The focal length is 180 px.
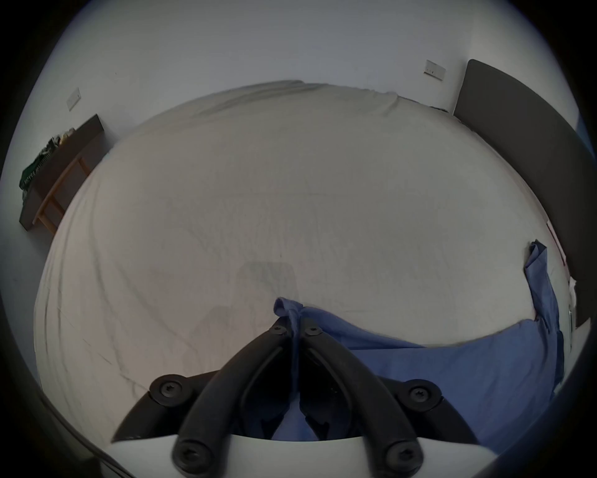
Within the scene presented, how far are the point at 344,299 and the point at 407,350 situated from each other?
7.6 centimetres

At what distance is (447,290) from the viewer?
129 millimetres

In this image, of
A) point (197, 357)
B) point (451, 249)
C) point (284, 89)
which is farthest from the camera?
point (284, 89)

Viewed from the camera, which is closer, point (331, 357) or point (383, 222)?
point (331, 357)

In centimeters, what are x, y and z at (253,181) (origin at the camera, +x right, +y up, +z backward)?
(-5.6, 7.2, -20.7)

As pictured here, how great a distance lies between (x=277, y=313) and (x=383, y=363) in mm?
98

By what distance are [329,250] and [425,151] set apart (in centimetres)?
32.8

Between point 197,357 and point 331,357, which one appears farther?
point 197,357

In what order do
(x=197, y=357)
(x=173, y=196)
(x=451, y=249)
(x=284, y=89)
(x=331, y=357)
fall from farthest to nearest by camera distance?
1. (x=284, y=89)
2. (x=173, y=196)
3. (x=451, y=249)
4. (x=197, y=357)
5. (x=331, y=357)

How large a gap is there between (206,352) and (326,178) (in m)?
0.220

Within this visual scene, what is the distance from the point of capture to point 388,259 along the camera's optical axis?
0.150 meters

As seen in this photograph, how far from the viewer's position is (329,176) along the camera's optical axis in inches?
8.30

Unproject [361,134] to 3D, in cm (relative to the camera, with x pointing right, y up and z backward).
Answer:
(12.1, 20.3, -28.8)

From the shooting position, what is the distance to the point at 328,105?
1.304ft

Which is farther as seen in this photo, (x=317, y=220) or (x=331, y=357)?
(x=317, y=220)

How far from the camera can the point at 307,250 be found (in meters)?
0.156

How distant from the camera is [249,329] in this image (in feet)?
0.394

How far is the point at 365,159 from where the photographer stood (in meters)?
0.237

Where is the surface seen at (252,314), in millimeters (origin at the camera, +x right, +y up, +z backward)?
(-35, -58, -126)

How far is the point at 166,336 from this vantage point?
0.110 m

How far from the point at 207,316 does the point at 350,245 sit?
5.49 inches

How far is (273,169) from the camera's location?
220 mm

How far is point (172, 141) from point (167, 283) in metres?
0.376
